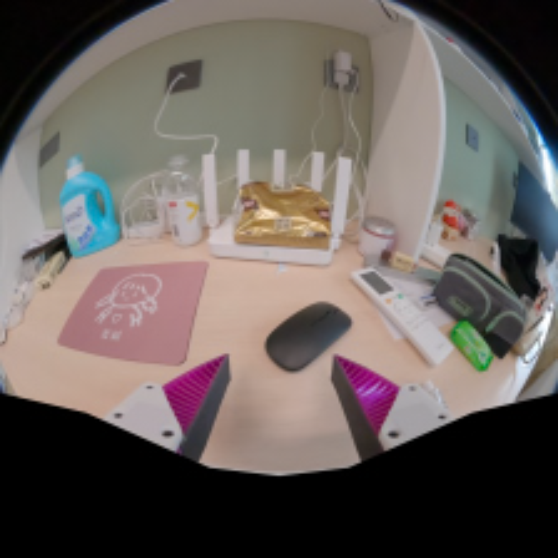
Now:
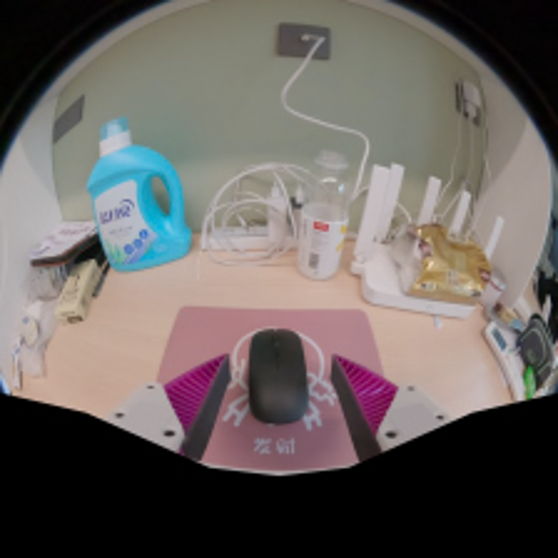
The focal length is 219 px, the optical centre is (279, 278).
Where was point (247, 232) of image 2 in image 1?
[151, 223]
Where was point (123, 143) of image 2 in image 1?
[78, 170]
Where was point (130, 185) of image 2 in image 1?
[81, 197]
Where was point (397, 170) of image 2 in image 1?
[243, 153]
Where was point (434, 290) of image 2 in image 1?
[261, 235]
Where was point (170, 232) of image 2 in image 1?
[105, 227]
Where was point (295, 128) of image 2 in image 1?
[177, 144]
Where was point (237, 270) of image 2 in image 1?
[139, 247]
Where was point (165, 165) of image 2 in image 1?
[101, 183]
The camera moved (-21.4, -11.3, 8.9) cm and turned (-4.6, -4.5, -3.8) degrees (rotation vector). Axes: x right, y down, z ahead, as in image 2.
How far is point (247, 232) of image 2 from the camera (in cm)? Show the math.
Same point in image 1: (151, 223)
Lens distortion: too large to triangulate
Depth ≈ 38.2 cm
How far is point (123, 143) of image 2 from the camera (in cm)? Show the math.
Same point in image 1: (78, 170)
Lens distortion: too large to triangulate
Depth ≈ 21.3 cm
